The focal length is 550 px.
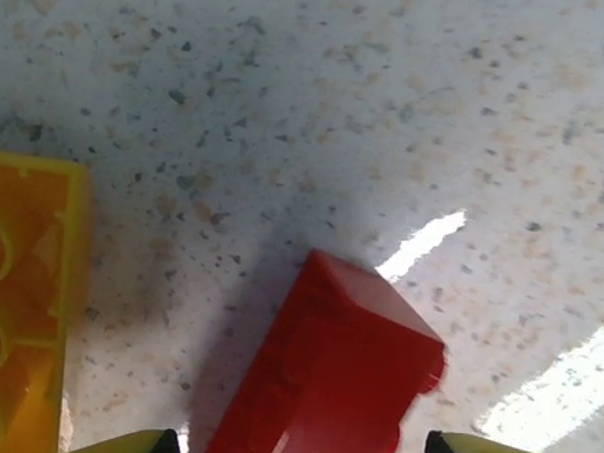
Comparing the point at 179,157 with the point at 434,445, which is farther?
the point at 179,157

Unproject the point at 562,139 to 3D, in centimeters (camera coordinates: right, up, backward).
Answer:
(5.5, 1.8, -11.8)

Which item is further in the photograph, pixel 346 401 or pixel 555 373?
pixel 555 373

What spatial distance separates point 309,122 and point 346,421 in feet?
0.183

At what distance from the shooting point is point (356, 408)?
90mm

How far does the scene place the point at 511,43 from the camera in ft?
0.364

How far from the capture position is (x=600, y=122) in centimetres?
11.9

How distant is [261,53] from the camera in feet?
0.338

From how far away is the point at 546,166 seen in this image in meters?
0.119

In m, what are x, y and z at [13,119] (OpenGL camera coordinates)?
(-0.051, 0.019, -0.098)

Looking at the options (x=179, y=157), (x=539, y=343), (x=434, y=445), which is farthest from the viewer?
(x=539, y=343)

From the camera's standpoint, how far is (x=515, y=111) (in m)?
0.115

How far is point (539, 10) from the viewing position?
11.0 centimetres

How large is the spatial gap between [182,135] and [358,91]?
3.5 cm

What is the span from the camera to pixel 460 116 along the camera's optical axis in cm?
11.3

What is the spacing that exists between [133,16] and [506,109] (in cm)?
7.4

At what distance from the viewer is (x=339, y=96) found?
108 mm

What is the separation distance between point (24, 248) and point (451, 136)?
0.082 m

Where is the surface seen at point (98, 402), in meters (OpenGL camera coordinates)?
(-0.043, -0.038, -0.115)

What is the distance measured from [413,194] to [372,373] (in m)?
0.042

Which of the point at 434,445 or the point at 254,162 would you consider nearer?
the point at 434,445

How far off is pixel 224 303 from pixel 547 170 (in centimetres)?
7.5

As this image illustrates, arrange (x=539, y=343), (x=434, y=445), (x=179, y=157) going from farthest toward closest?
(x=539, y=343) → (x=179, y=157) → (x=434, y=445)
